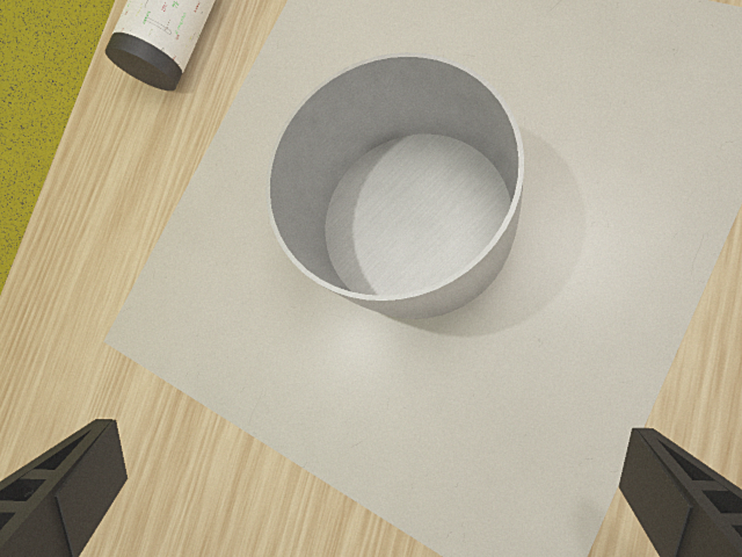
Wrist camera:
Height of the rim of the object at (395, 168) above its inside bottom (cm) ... 9 cm
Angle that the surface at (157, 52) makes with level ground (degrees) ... 58 degrees
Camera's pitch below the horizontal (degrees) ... 71 degrees
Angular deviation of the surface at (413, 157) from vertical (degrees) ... 90 degrees
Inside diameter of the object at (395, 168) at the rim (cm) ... 15 cm
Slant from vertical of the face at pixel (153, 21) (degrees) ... 54 degrees
